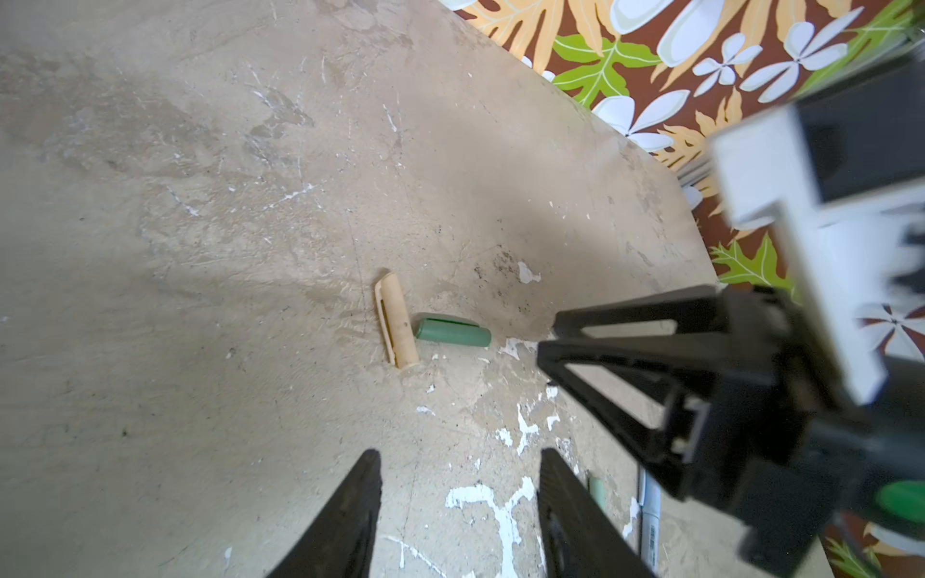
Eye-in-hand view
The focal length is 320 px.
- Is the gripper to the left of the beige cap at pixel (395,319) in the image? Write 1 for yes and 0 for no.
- 0
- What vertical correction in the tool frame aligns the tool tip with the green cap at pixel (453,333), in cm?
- down by 3.8 cm
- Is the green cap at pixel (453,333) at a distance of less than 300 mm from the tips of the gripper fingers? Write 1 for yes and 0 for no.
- 1
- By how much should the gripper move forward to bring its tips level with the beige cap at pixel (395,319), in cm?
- 10.9 cm
